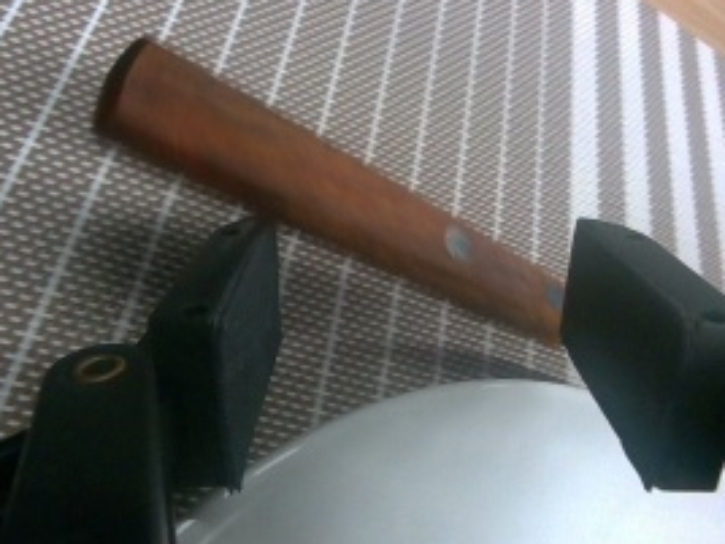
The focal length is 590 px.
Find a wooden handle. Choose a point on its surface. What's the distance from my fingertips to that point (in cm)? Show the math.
Where the fingertips would meet: pixel (420, 283), depth ≈ 11.4 cm
Wooden handle: pixel (169, 112), depth ≈ 10.3 cm
Ahead = object depth − fingertip depth = 10.3 − 11.4 = -1.1 cm
Right of the fingertips ≈ -4.5 cm
Down from the fingertips ≈ -3.1 cm
Straight-line distance = √(ahead² + right² + down²) = √((-1.1)² + (-4.5)² + (-3.1)²) = 5.6 cm
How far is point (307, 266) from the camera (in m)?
0.12
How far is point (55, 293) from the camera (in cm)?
9.8
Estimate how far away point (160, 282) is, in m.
0.11
